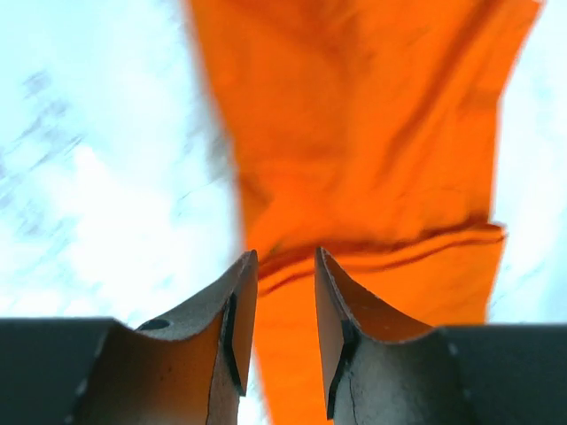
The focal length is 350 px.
In the left-right direction, the orange cloth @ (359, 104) is displaced from the claw by 0.045 m to the right.
The gripper's remaining advance to be level with the orange cloth is 0.105 m.
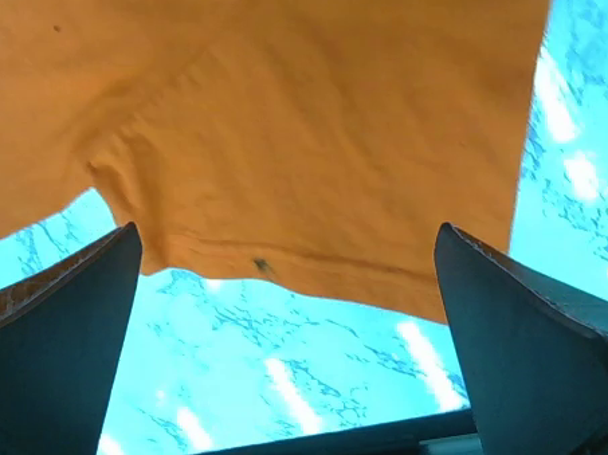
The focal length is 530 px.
In the left-right direction, the orange cloth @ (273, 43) is displaced from the claw by 0.005 m to the left.
The gripper's remaining advance to be level with the orange cloth is 0.081 m.
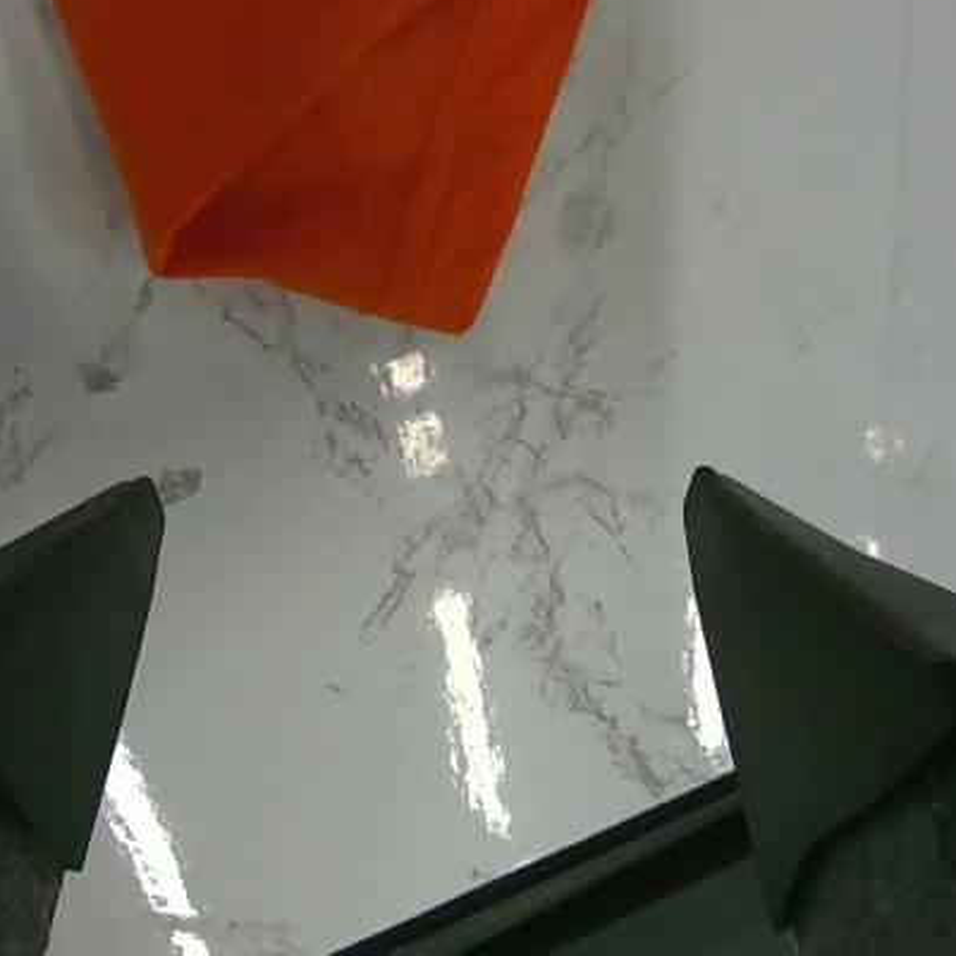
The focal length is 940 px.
In the left-right direction, the orange fabric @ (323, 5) is displaced from the claw by 0.014 m to the left.
The gripper's remaining advance to be level with the orange fabric is 0.057 m.
